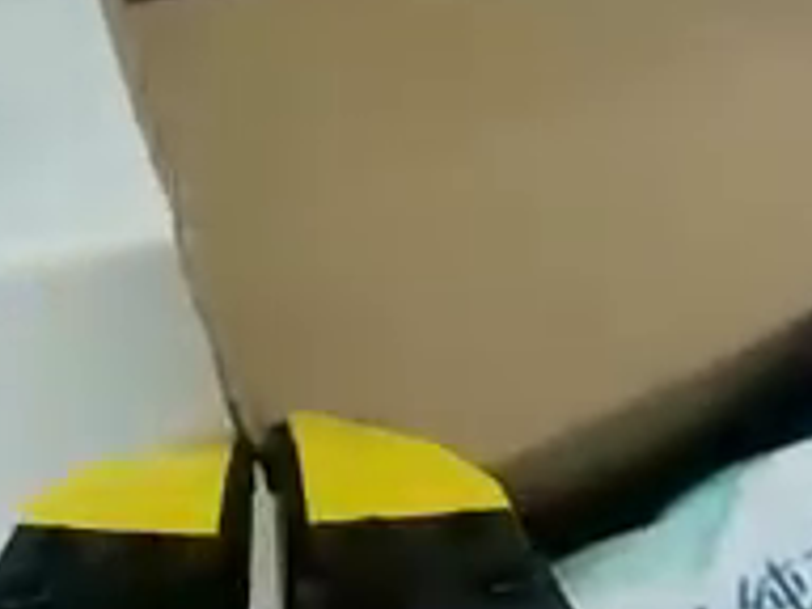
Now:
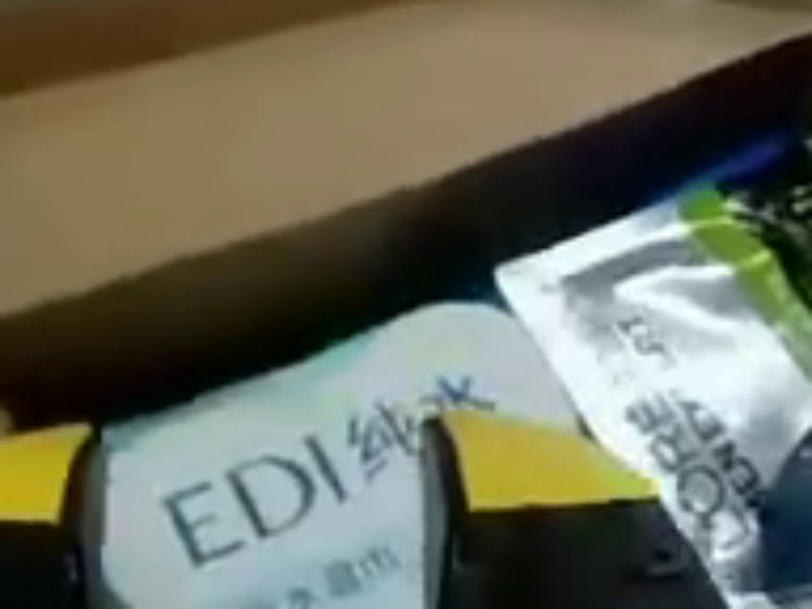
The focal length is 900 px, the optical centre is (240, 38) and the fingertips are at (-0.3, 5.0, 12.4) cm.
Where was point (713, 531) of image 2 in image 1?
out of view
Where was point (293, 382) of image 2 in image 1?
[658, 544]
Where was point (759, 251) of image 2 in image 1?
out of view
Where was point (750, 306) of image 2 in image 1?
out of view
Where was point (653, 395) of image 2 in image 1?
out of view
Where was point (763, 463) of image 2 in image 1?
out of view
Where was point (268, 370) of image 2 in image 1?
[623, 529]
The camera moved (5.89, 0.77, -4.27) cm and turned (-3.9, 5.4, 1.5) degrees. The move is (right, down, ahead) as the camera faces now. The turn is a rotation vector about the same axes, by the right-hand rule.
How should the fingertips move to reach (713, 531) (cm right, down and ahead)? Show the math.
Match in image 1: out of view, so can't triangulate
Estimated depth ≈ 15.3 cm
Right of the camera ≈ 10.2 cm
Down from the camera ≈ 10.7 cm
Offset = (right, down, depth) - fingertips = (10.2, 10.7, 15.3) - (-0.3, 5.0, 12.4) = (10.5, 5.7, 2.9) cm
Between the fingers? no
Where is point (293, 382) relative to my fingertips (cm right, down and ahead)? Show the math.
Match in image 1: (658, 544)
Lens distortion: too large to triangulate
Estimated depth ≈ 19.4 cm
Right of the camera ≈ 1.2 cm
Down from the camera ≈ 7.8 cm
Offset = (right, down, depth) - fingertips = (1.2, 7.8, 19.4) - (-0.3, 5.0, 12.4) = (1.5, 2.8, 7.0) cm
Between the fingers? no
